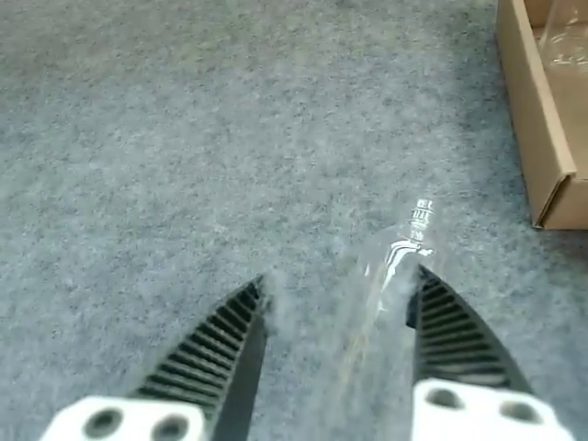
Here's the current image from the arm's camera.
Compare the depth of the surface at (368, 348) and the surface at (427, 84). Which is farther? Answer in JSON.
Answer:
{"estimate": "surface at (427, 84)"}
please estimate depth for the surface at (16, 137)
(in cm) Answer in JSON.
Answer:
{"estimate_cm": 31.2}
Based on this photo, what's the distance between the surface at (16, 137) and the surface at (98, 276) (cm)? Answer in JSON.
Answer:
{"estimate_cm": 16.0}
